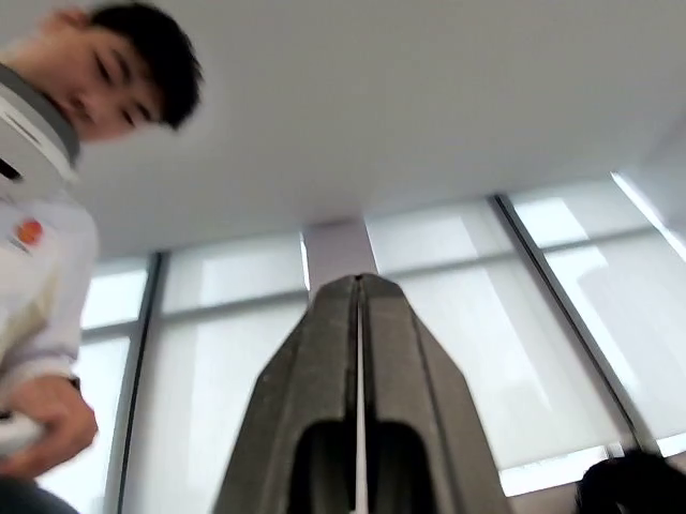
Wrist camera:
- distance camera the surface at (413, 375)
[a] 3.1 centimetres
[b] 5.9 centimetres
- [b] 5.9 centimetres
- Please determine whether the surface at (376, 353) is closer to the camera than the surface at (324, 288).
[a] No
[b] Yes
- [b] Yes
- Compute the depth of the surface at (370, 297) in camera coordinates.
[a] 7.3 centimetres
[b] 10.7 centimetres
[c] 5.0 centimetres
- [a] 7.3 centimetres
- camera to the surface at (247, 460) distance pls
[a] 7.7 centimetres
[b] 3.5 centimetres
[c] 5.2 centimetres
- [c] 5.2 centimetres
- Along the viewing direction, how far away is the surface at (418, 381)?
[a] 8.7 centimetres
[b] 5.8 centimetres
- [b] 5.8 centimetres
